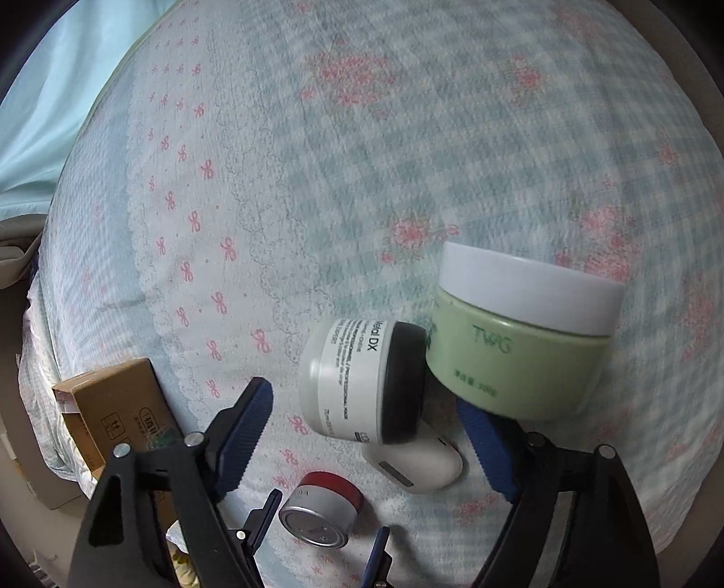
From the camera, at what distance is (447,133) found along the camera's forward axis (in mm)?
106

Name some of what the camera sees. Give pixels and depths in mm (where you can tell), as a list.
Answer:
- light blue curtain (40, 91)
- black lid (405, 383): 93 mm
- white lid (531, 291): 57 mm

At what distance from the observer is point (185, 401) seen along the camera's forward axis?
0.212 m

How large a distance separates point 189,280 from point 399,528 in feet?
0.805

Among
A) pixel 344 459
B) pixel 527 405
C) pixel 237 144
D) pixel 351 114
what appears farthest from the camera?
pixel 344 459

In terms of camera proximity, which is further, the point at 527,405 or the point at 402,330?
the point at 402,330

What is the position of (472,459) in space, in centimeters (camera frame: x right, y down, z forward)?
(6.4, 8.6, 13.5)

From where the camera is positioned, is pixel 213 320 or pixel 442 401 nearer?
pixel 442 401

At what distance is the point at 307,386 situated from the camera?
10.0cm

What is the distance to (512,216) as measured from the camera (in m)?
0.105

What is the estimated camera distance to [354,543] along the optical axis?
18.0cm

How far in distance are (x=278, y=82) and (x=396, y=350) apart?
6.68 inches

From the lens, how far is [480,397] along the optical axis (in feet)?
0.232

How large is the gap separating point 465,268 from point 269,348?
128 millimetres

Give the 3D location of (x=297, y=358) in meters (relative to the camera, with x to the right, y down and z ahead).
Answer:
(-0.038, 0.028, 0.157)

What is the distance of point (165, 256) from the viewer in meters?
0.177

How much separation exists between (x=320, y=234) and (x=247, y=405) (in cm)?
8.8

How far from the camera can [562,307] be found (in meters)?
0.054
